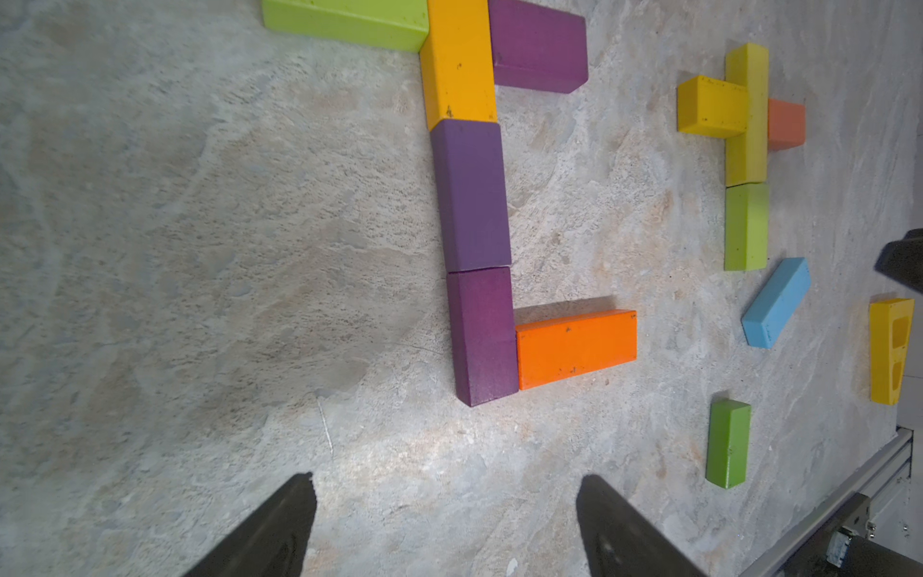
gripper opening for the orange block located at [565, 347]	1.2 in
gripper opening for the purple block located at [479, 289]	1.2 in
closer one (the orange block located at [565, 347], the purple block located at [479, 289])	the purple block
